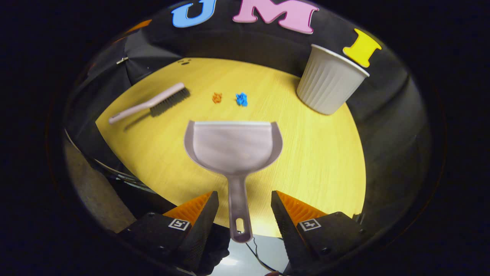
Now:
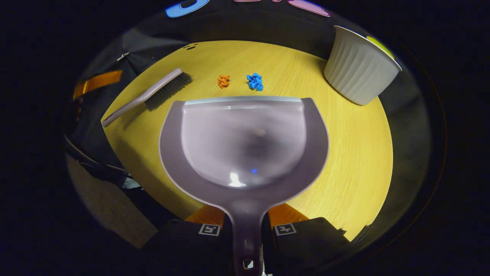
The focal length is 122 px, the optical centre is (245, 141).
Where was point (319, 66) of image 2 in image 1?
[293, 84]
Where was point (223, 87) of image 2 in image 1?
[217, 102]
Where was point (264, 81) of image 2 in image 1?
[248, 99]
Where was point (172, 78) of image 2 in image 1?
[176, 91]
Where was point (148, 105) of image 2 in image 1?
[152, 112]
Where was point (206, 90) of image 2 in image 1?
[203, 104]
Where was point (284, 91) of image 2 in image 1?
[264, 106]
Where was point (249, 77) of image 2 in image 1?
[237, 95]
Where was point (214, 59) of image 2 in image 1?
[208, 77]
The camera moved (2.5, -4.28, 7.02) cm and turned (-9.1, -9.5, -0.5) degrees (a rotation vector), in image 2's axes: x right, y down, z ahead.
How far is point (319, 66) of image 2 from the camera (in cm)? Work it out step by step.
In image 1: (293, 84)
Lens distortion: too large to triangulate
Estimated depth ≈ 31.3 cm
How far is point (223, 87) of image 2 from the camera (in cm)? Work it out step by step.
In image 1: (217, 102)
Lens distortion: too large to triangulate
Estimated depth ≈ 27.3 cm
